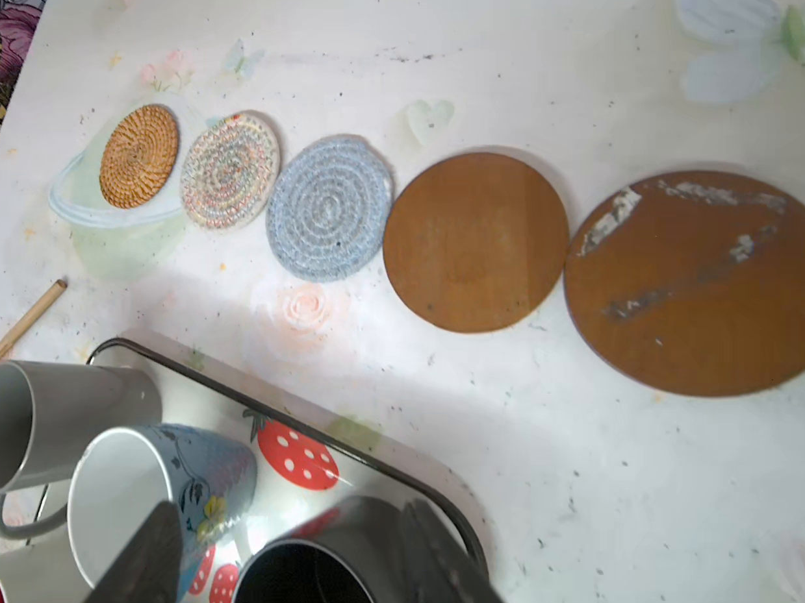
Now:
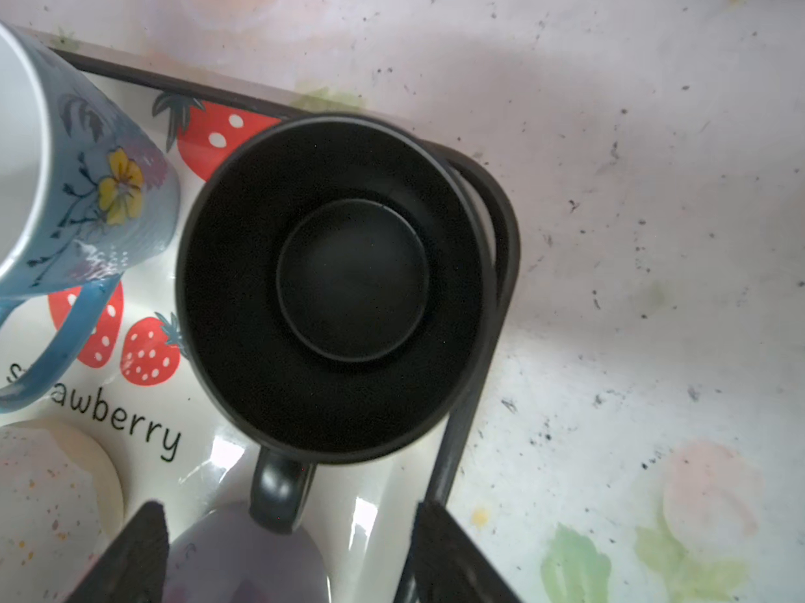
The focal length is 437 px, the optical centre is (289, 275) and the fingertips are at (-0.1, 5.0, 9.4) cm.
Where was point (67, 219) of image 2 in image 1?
[189, 527]
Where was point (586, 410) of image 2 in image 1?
out of view
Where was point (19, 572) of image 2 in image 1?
out of view
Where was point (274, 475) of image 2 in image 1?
out of view
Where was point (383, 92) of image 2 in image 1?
[395, 424]
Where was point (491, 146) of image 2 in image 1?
[475, 481]
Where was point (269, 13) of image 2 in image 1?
[320, 355]
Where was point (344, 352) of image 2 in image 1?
out of view
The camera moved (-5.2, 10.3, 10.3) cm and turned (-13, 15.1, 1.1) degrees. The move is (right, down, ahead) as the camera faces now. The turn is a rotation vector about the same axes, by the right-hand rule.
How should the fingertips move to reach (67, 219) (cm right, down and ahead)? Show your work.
Match in image 1: (189, 527)
Lens distortion: small, but non-square pixels can throw off triangulation
Estimated depth ≈ 12.7 cm
Right of the camera = (x − centre x) × depth ÷ focal length = (67 − 289) × 12.7 ÷ 437 = -6.5 cm
Down from the camera = (y − centre y) × depth ÷ focal length = (219 − 275) × 12.7 ÷ 437 = -1.6 cm
From the fingertips = (right, down, depth) − fingertips = (-6.5, -1.6, 12.7) − (-0.1, 5.0, 9.4) = (-6.4, -6.6, 3.3) cm
Is that point where the fingertips would close? no
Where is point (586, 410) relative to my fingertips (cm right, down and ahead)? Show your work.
Match in image 1: out of view, so can't triangulate
Estimated depth ≈ 18.6 cm
Right of the camera ≈ 12.7 cm
Down from the camera ≈ 5.3 cm
From the fingertips = (right, down, depth) − fingertips = (12.7, 5.3, 18.6) − (-0.1, 5.0, 9.4) = (12.8, 0.3, 9.2) cm
Is that point where the fingertips would close? no
